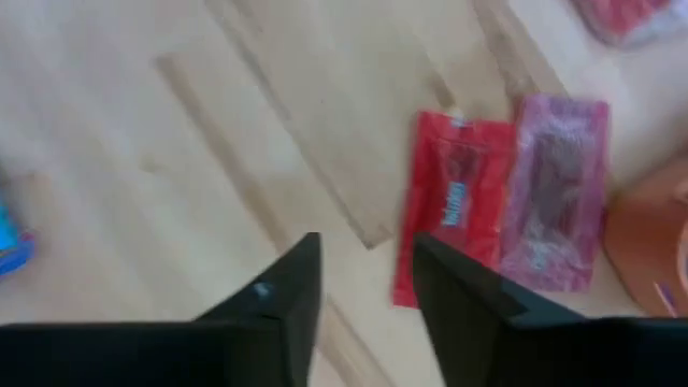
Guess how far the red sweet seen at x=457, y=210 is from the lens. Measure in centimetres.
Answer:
about 19.7cm
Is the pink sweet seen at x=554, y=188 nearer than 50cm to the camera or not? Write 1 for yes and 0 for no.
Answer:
1
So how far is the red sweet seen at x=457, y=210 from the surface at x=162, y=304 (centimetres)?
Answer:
about 17.9cm
